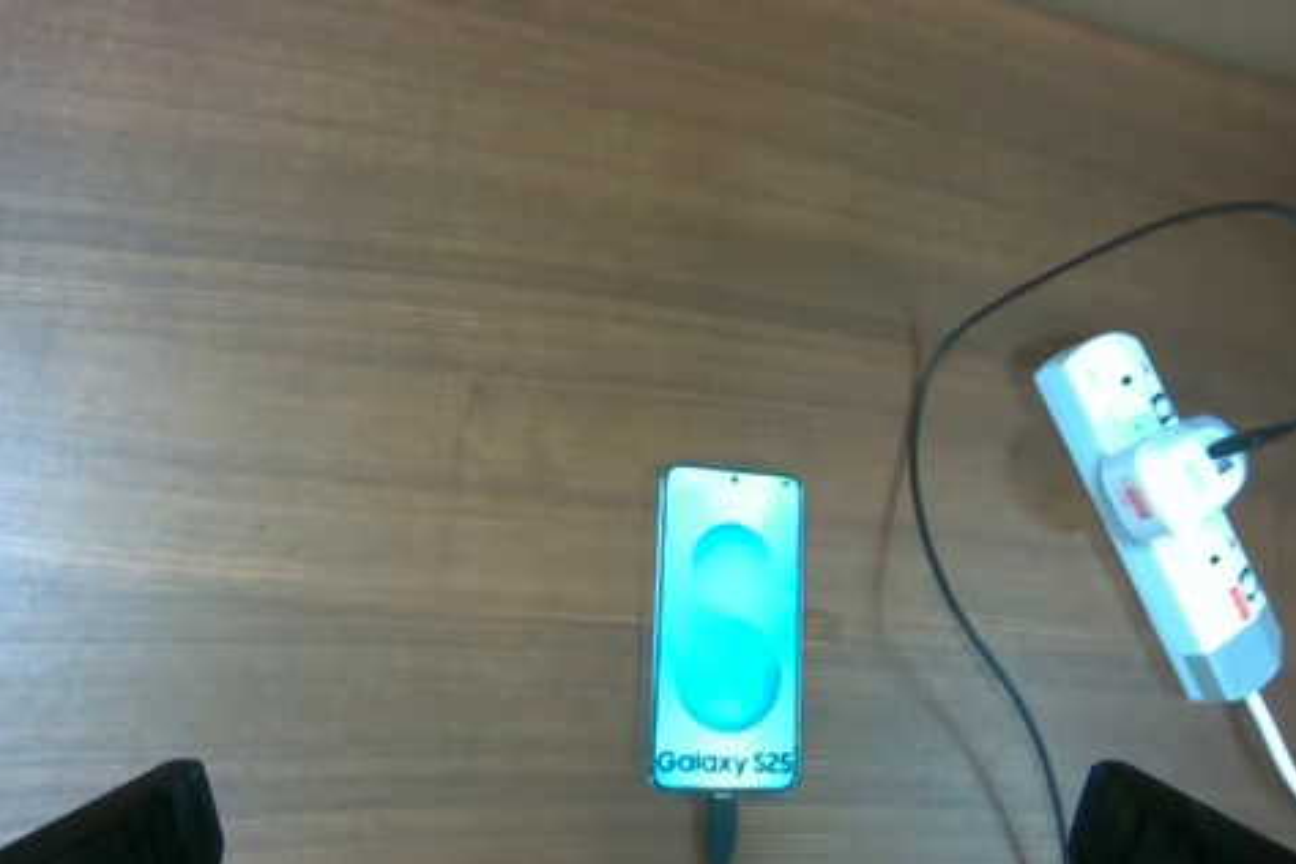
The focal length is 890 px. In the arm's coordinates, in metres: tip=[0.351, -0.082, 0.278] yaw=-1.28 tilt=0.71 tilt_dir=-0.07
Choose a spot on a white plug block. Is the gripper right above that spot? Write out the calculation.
White plug block: at (1174, 471)
Spot straight below the gripper: (449, 704)
Offset right in the image ≈ 0.342 m
Offset up in the image ≈ 0.115 m
Image right, in the arm's axes = (cos(yaw), sin(yaw)) = (cos(-1.28), sin(-1.28)) = (0.287, -0.958)
Image up, in the arm's axes = (-sin(yaw), cos(yaw)) = (0.958, 0.287)
Move = offset right * image right + offset up * image up = 0.342 * (0.287, -0.958) + 0.115 * (0.958, 0.287) = (0.208, -0.295) m
Target = tip + move = (0.351, -0.082) + (0.208, -0.295) = (0.559, -0.377) m
Distance to move = sqrt(0.208^2 + (-0.295)^2) = 0.361 m
Lined up (within 0.02 m)? 0.361 >= 0.02, so no
